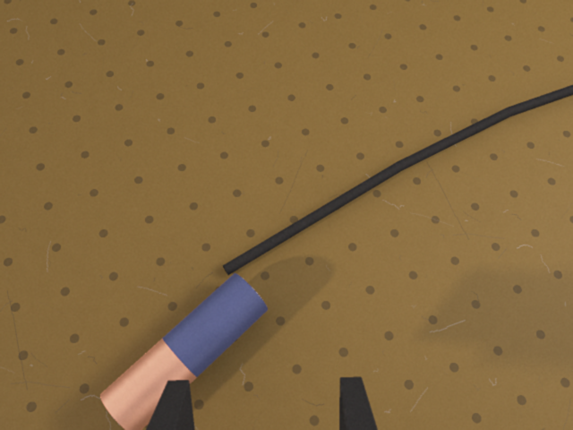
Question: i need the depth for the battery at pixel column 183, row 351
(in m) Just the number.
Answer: 0.195

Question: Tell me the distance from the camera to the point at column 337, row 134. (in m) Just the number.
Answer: 0.256

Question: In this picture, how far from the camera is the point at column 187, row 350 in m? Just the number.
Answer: 0.195

